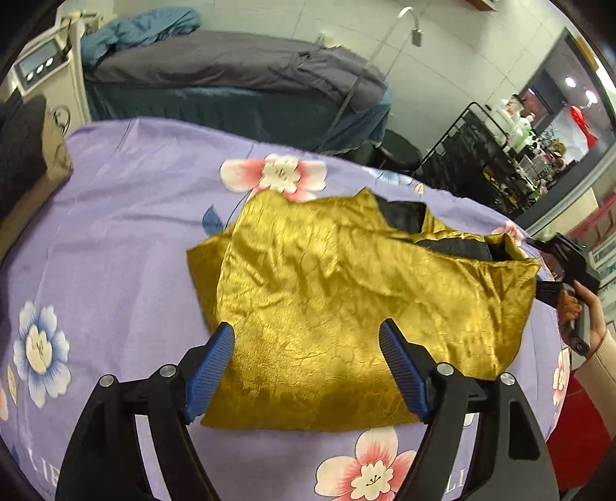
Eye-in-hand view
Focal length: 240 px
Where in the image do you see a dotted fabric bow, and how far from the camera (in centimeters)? not visible
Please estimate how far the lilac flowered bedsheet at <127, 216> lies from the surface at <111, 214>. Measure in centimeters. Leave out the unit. 2.9
